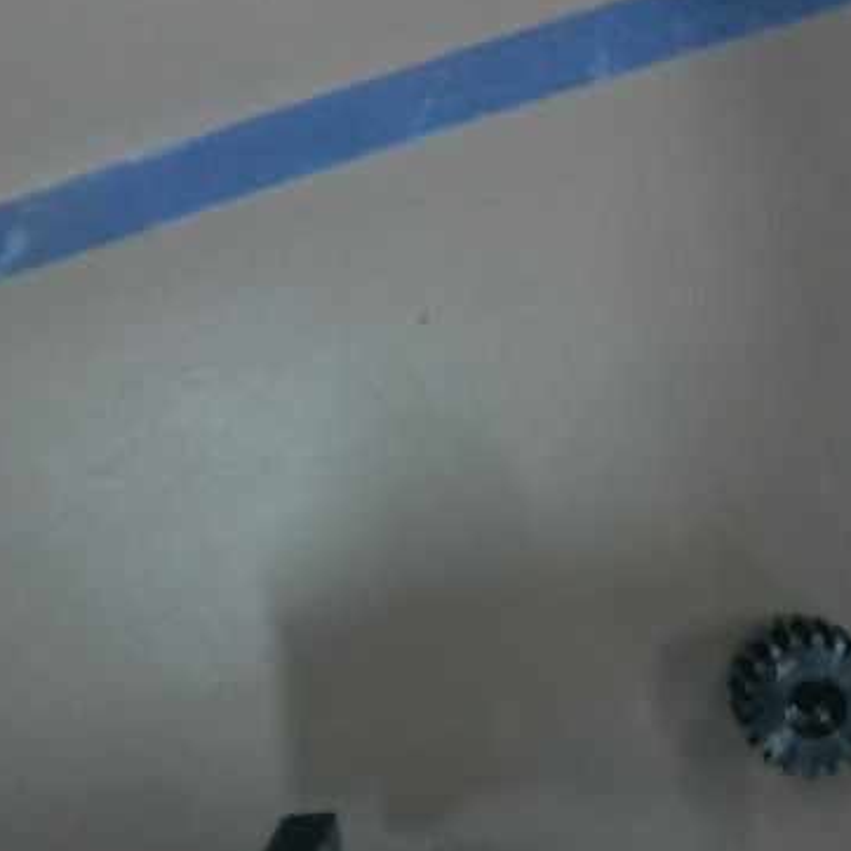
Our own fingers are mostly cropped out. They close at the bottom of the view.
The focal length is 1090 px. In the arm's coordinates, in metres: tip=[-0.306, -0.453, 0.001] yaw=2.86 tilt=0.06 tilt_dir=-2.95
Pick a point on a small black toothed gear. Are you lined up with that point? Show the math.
Small black toothed gear: at (802, 685)
Going straight down, the gripper lands at: (658, 802)
Error right in the picture ≈ 0.022 m
Error up in the picture ≈ 0.020 m
Picture right, in the arm's axes = (cos(yaw), sin(yaw)) = (cos(2.86), sin(2.86)) = (-0.961, 0.278)
Picture up, in the arm's axes = (-sin(yaw), cos(yaw)) = (-0.278, -0.961)
Move = error right * picture right + error up * picture up = 0.022 * (-0.961, 0.278) + 0.020 * (-0.278, -0.961) = (-0.027, -0.013) m
Target = tip + move = (-0.306, -0.453) + (-0.027, -0.013) = (-0.333, -0.466) m
Distance to move = sqrt((-0.027)^2 + (-0.013)^2) = 0.030 m
Lined up (within 0.02 m)? 0.030 >= 0.02, so no
